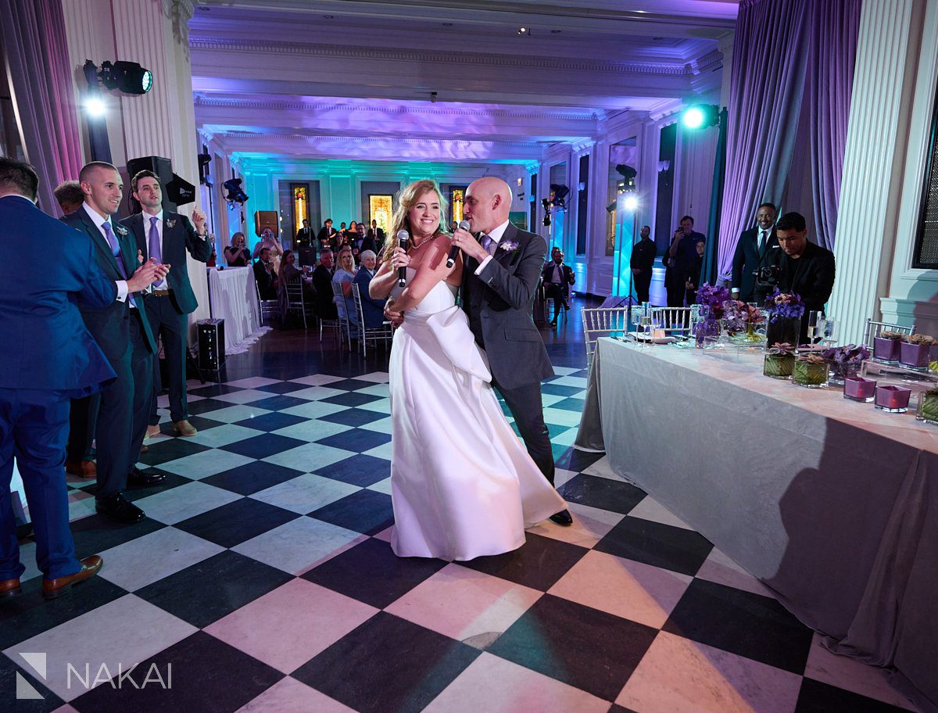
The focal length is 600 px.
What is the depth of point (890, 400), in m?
2.13
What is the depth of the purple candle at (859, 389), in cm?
226.0
